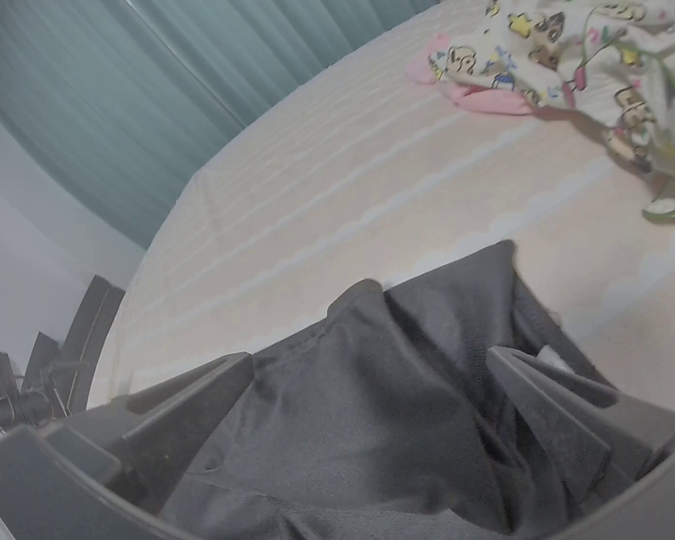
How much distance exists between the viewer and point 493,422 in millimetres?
90

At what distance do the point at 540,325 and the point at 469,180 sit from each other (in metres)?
0.125

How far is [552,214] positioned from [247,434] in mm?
262

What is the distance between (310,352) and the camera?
17.4cm

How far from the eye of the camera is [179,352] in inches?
12.48

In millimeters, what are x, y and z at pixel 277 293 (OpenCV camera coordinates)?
(-58, 24, 245)

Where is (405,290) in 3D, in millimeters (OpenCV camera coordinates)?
(43, 14, 156)

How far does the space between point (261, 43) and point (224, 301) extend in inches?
56.76

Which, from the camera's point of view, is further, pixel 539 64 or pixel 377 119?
pixel 377 119

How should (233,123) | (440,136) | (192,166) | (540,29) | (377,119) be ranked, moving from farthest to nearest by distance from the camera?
(192,166)
(233,123)
(377,119)
(440,136)
(540,29)

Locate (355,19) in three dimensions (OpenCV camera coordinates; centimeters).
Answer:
(6.0, -130.0, 91.5)

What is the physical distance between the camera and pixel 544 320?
101mm

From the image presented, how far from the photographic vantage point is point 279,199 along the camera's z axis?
357 mm

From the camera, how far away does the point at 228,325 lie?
271 millimetres

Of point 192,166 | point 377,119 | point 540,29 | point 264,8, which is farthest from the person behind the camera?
point 192,166

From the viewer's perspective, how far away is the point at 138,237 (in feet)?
6.849

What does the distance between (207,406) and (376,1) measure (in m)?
1.630

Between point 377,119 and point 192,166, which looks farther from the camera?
point 192,166

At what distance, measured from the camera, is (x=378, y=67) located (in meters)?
0.467

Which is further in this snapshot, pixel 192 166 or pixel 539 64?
pixel 192 166

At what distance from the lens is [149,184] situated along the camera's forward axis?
1.661 m

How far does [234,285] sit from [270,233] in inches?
3.15

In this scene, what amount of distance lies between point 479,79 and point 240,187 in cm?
48.8
